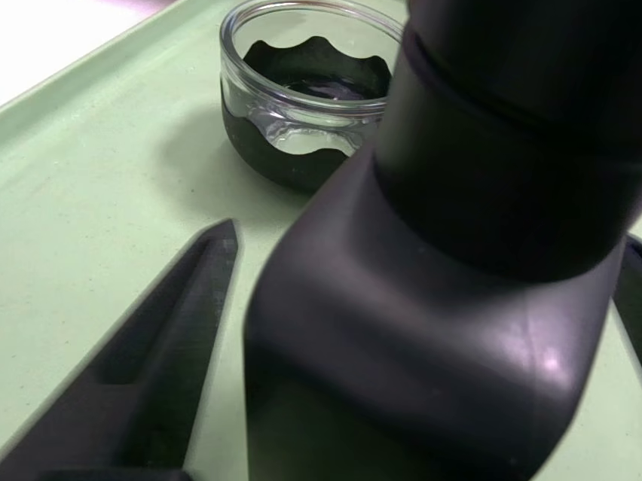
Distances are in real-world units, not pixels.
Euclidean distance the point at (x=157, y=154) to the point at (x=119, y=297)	7.0 cm
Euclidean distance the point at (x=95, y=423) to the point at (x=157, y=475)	1.4 cm
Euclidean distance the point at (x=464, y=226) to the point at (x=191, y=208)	15.1 cm
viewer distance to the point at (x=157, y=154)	20.8 cm
